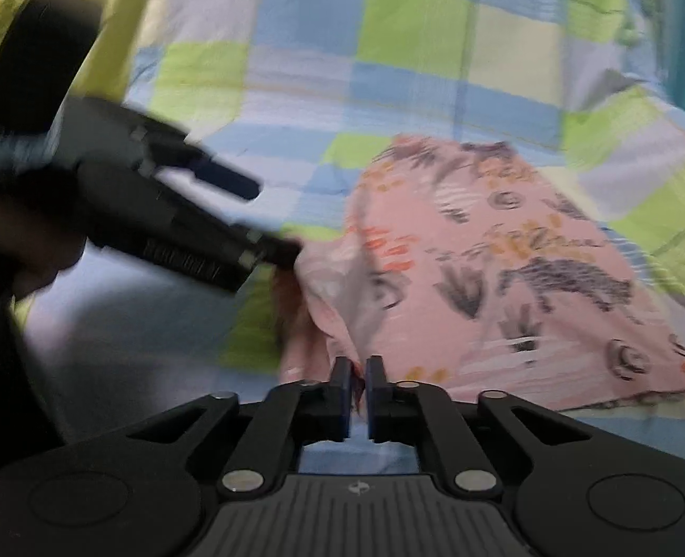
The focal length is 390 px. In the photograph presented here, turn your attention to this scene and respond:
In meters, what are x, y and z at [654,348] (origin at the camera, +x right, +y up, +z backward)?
(0.224, -0.052, -0.215)

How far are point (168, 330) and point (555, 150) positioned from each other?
1.966 ft

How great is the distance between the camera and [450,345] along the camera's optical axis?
8.73 inches

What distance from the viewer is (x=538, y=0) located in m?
0.469

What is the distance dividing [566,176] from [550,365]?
1.268 feet

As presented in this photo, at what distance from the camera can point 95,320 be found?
228mm

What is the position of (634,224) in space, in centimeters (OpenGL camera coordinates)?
(33.4, 6.2, -35.8)

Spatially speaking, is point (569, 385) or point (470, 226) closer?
point (569, 385)

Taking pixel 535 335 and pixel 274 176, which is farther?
pixel 274 176

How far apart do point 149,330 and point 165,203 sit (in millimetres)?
116

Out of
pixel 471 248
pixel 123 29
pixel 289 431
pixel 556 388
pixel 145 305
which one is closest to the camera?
pixel 289 431

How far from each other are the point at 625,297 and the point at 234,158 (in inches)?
16.44

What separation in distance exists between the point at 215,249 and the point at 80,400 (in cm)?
14.4

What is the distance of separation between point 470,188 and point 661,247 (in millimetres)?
224

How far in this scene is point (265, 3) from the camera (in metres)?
0.501

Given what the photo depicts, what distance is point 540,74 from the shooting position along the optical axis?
1.698 ft

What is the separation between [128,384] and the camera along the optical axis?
0.203 metres

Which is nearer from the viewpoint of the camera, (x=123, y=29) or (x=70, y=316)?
(x=70, y=316)

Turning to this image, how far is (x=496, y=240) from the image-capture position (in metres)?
0.292

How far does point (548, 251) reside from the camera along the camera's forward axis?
0.284m

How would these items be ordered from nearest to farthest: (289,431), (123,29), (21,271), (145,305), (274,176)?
(289,431), (21,271), (145,305), (274,176), (123,29)

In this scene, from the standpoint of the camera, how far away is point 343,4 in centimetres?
50.7

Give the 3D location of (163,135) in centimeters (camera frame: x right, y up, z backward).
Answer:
(-10.3, 8.1, -19.8)
